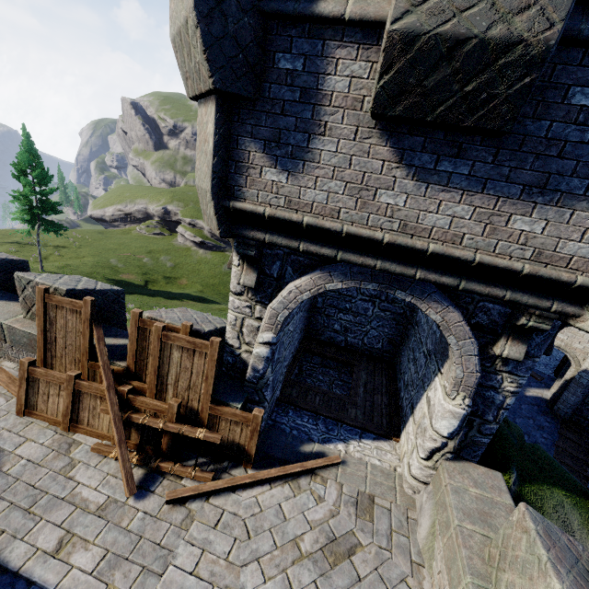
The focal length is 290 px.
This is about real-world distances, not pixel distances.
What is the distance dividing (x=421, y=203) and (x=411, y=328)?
5.43m

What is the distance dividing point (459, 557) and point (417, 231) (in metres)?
4.09

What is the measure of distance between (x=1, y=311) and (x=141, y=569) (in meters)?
6.07

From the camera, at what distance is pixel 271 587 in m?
3.83

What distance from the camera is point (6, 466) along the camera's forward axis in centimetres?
462

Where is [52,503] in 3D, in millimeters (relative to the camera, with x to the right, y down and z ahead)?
(-3496, 3030, 4262)

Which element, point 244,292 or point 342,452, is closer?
point 244,292

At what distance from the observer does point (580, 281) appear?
3.26 meters

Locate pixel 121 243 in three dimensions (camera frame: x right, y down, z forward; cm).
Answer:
(-2972, -880, 5072)

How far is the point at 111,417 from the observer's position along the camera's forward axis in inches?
189

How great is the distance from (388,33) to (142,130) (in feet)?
302

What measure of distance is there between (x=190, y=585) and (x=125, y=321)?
566 centimetres

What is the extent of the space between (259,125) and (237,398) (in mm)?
4340

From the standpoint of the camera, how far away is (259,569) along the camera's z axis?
3.97 metres

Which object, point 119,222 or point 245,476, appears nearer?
point 245,476

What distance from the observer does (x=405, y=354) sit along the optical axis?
816 cm

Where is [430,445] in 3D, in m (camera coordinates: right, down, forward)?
(2.23, 2.49, 4.85)

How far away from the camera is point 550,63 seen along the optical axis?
9.11 ft

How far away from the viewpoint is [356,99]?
3.29m

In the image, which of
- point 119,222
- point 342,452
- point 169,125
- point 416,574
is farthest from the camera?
point 169,125

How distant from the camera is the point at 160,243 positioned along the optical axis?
54125 mm

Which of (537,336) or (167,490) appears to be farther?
(167,490)

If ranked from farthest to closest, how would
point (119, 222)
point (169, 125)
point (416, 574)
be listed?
point (169, 125)
point (119, 222)
point (416, 574)
